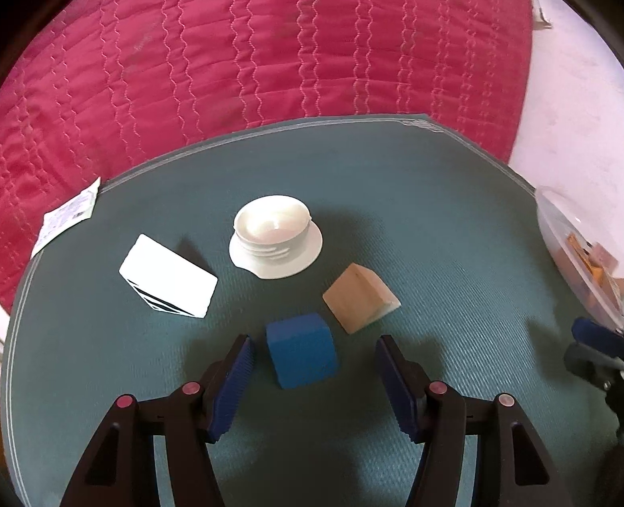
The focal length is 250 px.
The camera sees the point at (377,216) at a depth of 199 mm.
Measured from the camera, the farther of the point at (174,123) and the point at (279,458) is the point at (174,123).
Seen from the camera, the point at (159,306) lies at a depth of 133 mm.
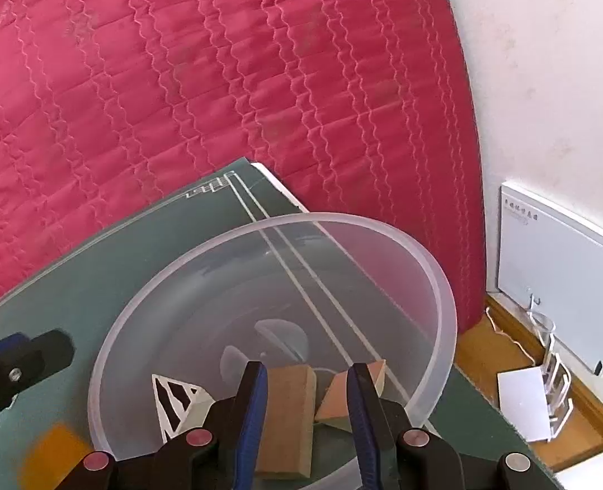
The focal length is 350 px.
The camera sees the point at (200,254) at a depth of 274 mm.
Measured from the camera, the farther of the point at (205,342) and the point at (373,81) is the point at (373,81).
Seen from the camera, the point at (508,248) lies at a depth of 765 mm.
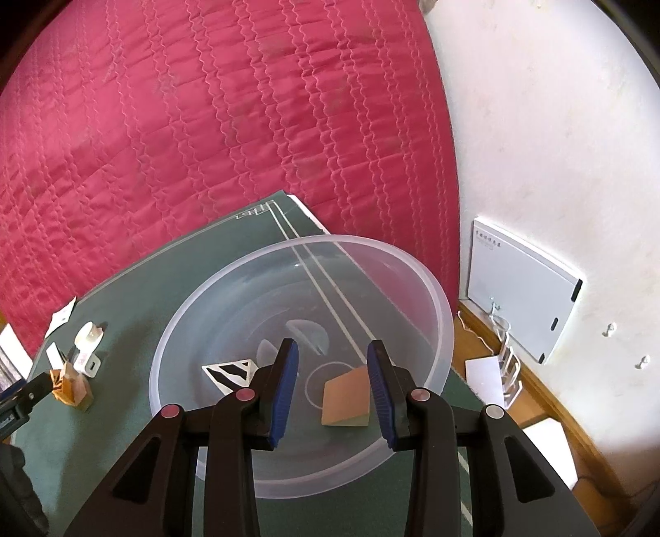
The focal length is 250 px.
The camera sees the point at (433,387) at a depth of 110 mm.
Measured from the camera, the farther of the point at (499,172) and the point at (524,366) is the point at (524,366).
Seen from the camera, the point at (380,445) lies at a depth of 97 mm.
